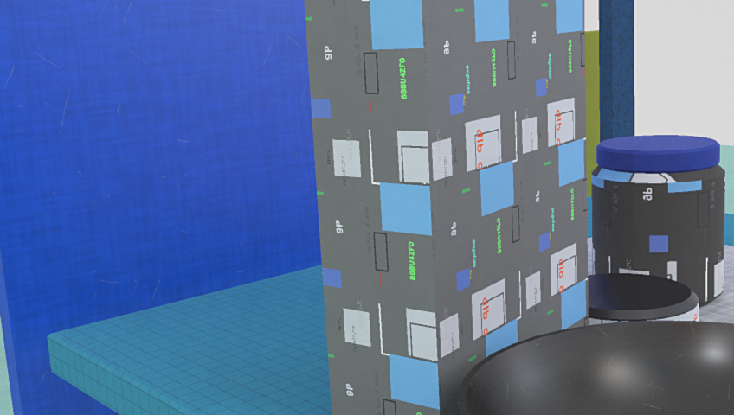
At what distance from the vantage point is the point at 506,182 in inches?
18.00

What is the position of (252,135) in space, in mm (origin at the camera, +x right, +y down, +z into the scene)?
(-95, -60, 808)

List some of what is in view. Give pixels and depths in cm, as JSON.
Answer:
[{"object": "jar", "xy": [660, 210], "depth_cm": 62.3}]

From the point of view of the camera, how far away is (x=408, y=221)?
41.5 cm

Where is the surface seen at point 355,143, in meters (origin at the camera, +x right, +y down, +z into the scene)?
(-0.005, -0.028, 0.425)

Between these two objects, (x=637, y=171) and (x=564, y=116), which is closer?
(x=564, y=116)

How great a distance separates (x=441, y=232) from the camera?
0.415 m

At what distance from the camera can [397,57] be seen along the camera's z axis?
40.3 cm

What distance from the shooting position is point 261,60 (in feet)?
2.644

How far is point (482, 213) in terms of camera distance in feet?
1.448

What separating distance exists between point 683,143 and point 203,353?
13.48 inches

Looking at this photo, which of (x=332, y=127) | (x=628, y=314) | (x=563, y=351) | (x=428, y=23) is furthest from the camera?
(x=628, y=314)

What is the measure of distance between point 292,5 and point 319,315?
0.284 meters

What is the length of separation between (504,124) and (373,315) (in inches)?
4.20

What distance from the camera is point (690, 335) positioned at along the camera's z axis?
0.465 metres

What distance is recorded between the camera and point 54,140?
2.301 ft

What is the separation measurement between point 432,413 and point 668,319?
0.582 feet

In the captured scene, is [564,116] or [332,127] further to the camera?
[564,116]
